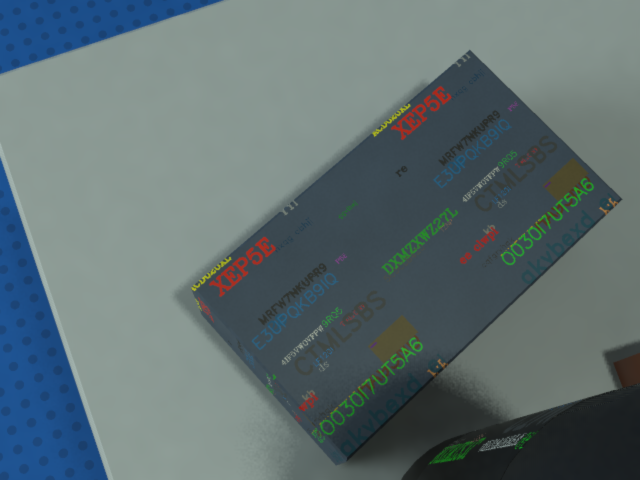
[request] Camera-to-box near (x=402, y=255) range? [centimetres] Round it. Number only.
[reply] 29
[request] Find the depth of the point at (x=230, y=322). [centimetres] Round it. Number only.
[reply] 29
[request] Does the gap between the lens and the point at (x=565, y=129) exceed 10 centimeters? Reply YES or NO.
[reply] YES
